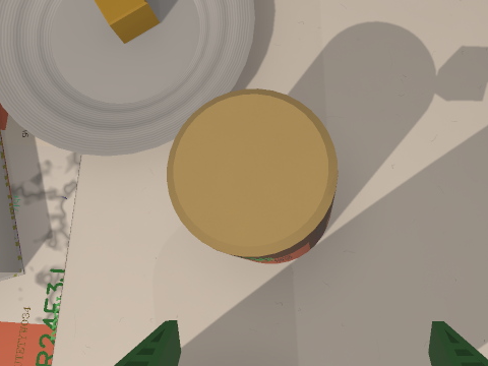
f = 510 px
Right now, the plate seen at (108,76) is 10.4 inches from the gripper tips.
Using the gripper's own axes, the move from the fingertips to the cube seen at (128,17) is 4.3 inches left, 2.2 inches up and 8.9 inches forward.
Aiming the tool tip at the can seen at (254,176) without moving forward requires 0.8 inches left and 0.3 inches up.
Laterally, the point at (437,305) lies away from the gripper tips by 3.2 inches right.
The lateral offset of the point at (349,308) from the gripper fingertips is 1.1 inches right.
The fingertips would draw even with the can seen at (254,176) after a forward move of 3.5 inches.
